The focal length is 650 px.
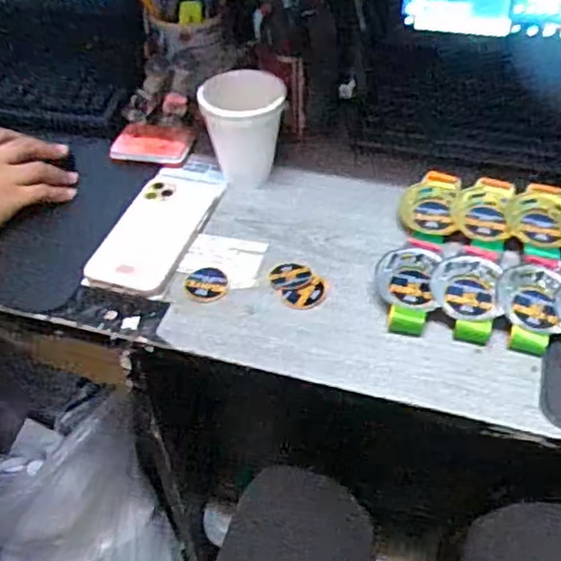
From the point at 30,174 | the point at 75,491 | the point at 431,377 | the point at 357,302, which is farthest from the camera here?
the point at 75,491

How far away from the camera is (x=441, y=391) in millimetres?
473

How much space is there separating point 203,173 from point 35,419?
1.483ft

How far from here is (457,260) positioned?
53.0 cm

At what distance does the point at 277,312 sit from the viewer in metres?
0.528

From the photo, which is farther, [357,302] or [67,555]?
[67,555]

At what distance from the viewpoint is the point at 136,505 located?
785 mm

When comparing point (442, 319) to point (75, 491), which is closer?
point (442, 319)

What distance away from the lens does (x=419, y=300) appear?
0.509m

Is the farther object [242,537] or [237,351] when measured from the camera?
[242,537]

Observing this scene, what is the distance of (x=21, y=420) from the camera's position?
2.799 feet

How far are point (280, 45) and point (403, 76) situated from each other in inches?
5.09

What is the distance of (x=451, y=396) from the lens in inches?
18.48

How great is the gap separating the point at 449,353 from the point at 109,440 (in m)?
0.402

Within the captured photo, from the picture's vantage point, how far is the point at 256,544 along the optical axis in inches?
24.95

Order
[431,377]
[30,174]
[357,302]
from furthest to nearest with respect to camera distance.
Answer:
[30,174]
[357,302]
[431,377]

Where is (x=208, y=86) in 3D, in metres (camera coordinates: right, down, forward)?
(-0.065, -0.176, 0.599)

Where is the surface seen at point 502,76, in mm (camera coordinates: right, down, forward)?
(217, -199, 651)

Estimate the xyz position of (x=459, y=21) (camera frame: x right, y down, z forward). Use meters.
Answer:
(0.174, -0.251, 0.651)

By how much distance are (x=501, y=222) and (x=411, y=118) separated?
166mm

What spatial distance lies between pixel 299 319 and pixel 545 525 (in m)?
0.275

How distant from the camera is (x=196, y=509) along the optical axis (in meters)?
0.786

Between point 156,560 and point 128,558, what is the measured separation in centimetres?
5.1
